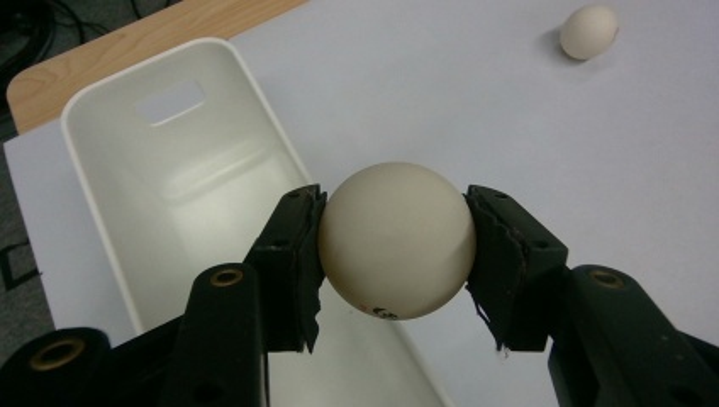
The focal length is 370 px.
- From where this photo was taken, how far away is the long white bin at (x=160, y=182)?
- 26.4 cm
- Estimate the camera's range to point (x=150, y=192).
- 25.3 cm
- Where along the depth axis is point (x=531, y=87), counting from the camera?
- 30.2 cm
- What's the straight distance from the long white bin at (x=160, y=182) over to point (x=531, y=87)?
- 29.9 cm
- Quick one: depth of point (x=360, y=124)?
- 29.3 cm
